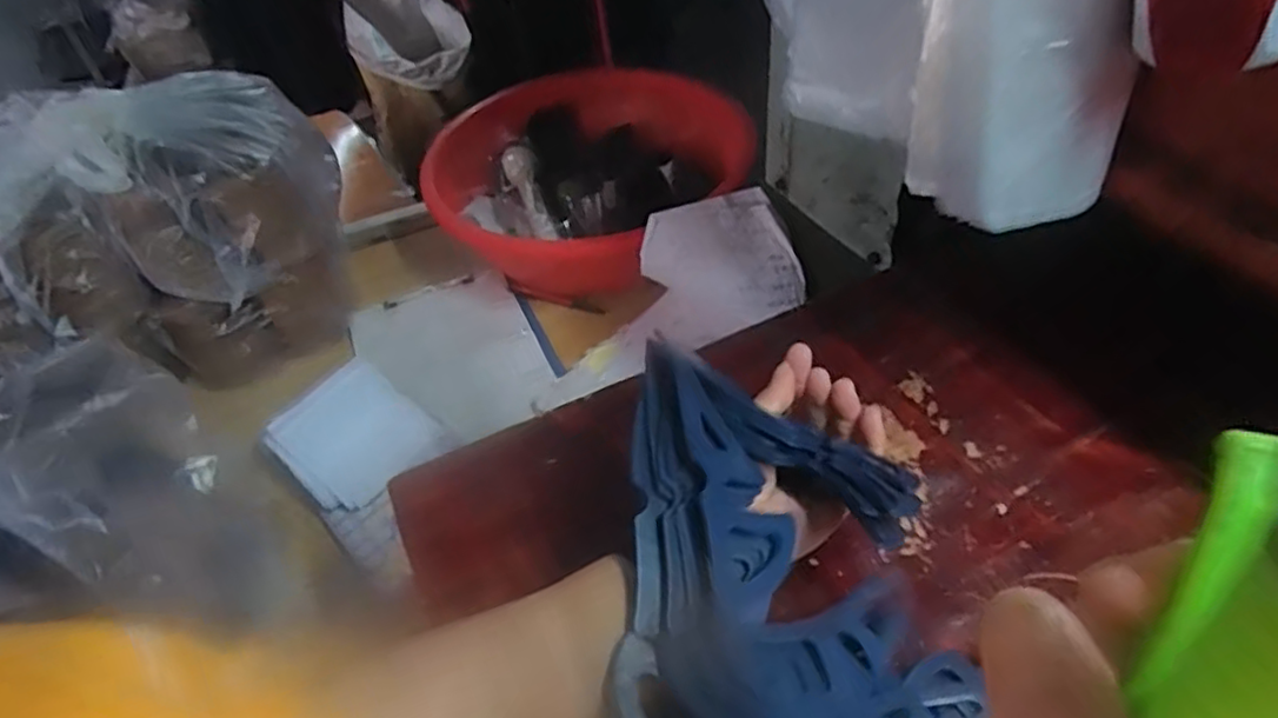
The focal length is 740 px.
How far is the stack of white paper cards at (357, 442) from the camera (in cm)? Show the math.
Edges: (300, 483), (411, 399)
True size ≈ 13.6 cm
Size in the image = √((411 - 300)² + (483 - 399)²) = 139 px
Depth = focal length · true size / size in the image = 740 · 13.6 / 139 = 72.4 cm
